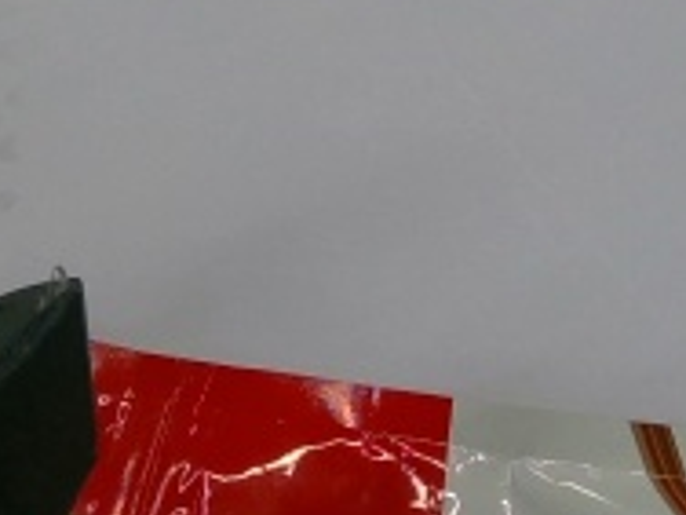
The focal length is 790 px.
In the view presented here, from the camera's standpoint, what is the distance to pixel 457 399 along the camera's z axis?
0.518ft

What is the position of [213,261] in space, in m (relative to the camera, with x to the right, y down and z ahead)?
(-0.033, 0.001, 0.201)

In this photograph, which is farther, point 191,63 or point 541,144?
point 191,63

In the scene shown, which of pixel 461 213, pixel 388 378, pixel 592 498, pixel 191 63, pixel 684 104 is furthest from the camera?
pixel 191 63

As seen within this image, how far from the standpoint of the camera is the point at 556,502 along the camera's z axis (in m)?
0.145

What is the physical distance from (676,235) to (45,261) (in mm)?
160

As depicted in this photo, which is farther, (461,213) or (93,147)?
(93,147)

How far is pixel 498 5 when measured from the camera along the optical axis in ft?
0.850

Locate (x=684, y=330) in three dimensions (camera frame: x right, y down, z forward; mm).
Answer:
(78, 17, 181)

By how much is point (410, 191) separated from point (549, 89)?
57 mm

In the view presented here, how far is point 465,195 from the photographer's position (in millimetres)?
210

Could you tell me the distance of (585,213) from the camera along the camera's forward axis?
0.203m

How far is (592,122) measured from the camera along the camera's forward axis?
0.224m

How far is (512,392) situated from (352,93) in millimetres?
106

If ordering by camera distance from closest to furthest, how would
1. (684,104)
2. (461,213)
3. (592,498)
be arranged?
(592,498), (461,213), (684,104)

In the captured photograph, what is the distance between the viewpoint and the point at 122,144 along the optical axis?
229 millimetres

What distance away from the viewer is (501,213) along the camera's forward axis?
0.673 ft

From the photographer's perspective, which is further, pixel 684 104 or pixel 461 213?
pixel 684 104

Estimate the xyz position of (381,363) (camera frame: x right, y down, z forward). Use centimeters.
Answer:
(0.9, 2.4, 18.0)

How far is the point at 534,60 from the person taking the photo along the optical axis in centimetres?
24.1

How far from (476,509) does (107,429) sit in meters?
0.073

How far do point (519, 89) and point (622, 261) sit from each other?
66mm

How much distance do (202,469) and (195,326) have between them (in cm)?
4.5
